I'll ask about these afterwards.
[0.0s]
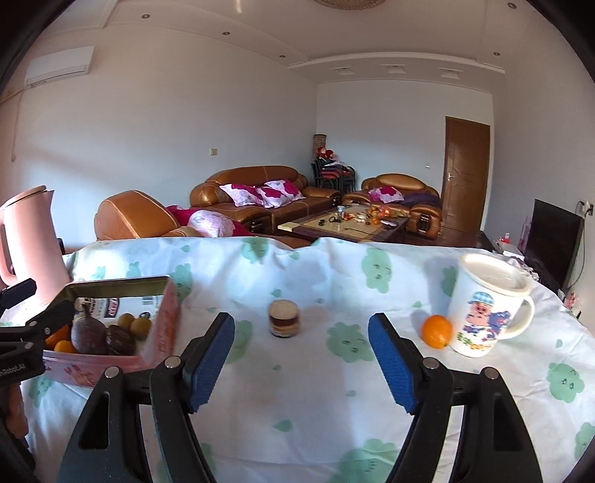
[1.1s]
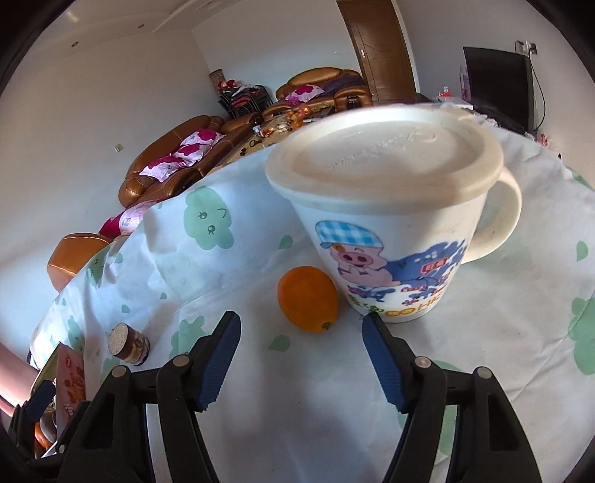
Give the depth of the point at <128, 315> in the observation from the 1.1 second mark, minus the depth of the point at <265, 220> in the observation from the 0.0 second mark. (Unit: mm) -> -2091 millimetres.
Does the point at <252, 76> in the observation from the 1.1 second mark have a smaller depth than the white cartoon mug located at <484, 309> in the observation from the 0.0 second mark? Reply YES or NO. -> NO.
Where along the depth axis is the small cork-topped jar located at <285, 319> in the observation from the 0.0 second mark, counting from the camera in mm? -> 229 millimetres.
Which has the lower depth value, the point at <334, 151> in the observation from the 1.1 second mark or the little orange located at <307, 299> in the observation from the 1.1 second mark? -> The point at <334, 151> in the observation from the 1.1 second mark.
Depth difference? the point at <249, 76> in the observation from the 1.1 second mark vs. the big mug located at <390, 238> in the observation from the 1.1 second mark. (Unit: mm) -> 3025 millimetres.
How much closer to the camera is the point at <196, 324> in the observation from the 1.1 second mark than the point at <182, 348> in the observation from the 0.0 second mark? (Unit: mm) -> 38 millimetres.
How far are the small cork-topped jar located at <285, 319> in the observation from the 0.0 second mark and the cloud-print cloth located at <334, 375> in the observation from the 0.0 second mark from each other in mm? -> 77 millimetres.
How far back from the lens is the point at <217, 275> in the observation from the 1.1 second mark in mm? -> 194 millimetres.
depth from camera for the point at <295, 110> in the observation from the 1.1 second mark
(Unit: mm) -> 1810 millimetres.
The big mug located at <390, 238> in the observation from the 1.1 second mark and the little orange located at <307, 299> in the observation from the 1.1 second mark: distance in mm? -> 69 millimetres.
